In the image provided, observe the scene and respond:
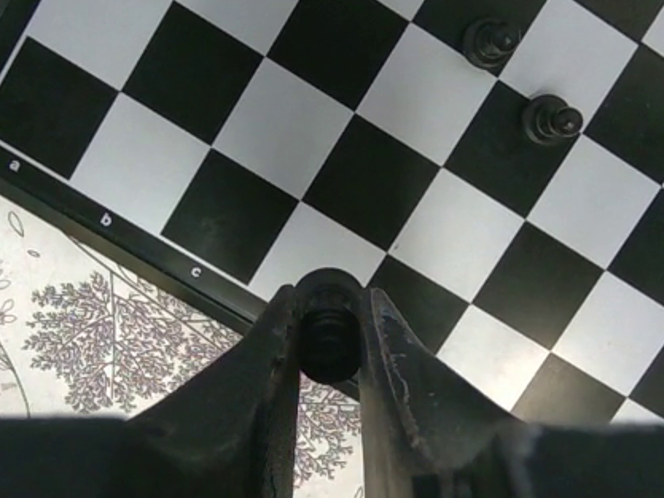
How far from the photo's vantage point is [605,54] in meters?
0.21

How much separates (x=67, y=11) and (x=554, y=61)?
14.7 centimetres

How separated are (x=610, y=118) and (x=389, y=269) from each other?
0.08 m

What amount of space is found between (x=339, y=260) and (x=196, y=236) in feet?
0.15

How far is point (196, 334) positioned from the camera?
238 mm

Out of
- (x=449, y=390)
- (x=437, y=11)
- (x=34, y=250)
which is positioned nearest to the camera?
(x=449, y=390)

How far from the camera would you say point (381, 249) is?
0.22m

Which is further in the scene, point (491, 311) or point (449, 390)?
point (491, 311)

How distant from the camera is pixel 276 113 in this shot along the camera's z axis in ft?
0.68

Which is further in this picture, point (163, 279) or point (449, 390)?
point (163, 279)

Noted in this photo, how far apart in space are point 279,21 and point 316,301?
0.10 meters

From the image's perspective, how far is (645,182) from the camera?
21.6 centimetres

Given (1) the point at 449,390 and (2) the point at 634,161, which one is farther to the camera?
(2) the point at 634,161

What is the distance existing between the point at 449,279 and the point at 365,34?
80 millimetres

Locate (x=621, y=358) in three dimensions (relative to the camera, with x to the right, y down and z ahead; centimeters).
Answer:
(9.5, 3.6, 22.7)

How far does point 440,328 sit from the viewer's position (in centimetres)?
22.2

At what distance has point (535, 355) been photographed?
226 mm

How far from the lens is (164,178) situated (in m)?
0.21

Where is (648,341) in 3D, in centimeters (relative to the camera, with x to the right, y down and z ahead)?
(10.4, 3.0, 22.6)

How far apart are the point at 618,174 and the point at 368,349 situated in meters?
0.14

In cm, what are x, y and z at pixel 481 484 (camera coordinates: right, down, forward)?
(0.9, 1.3, 4.0)

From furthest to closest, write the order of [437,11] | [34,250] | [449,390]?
[34,250], [437,11], [449,390]

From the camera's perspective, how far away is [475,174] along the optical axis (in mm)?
213
